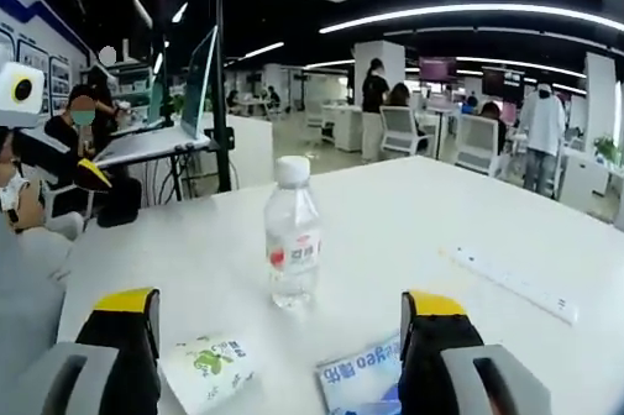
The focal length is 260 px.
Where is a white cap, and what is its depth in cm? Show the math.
Position in the image: (292, 168)
Endpoints: (276, 171), (309, 171)
Span in the image = 309 − 276 = 33 px
Physical span ≈ 3.2 cm
Depth = focal length × physical span / span in the image = 260 × 3.2 / 33 = 25.2 cm
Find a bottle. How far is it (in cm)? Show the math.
Position in the image: (292, 213)
Endpoints: (265, 233), (321, 229)
Span in the image = √((321 − 265)² + (233 − 229)²) = 56 px
Physical span ≈ 5.7 cm
Depth = focal length × physical span / span in the image = 260 × 5.7 / 56 = 26.5 cm
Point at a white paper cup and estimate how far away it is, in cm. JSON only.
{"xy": [209, 367], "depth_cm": 15.3}
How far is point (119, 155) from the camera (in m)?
0.48
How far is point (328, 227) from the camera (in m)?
0.47
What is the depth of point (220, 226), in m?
0.48
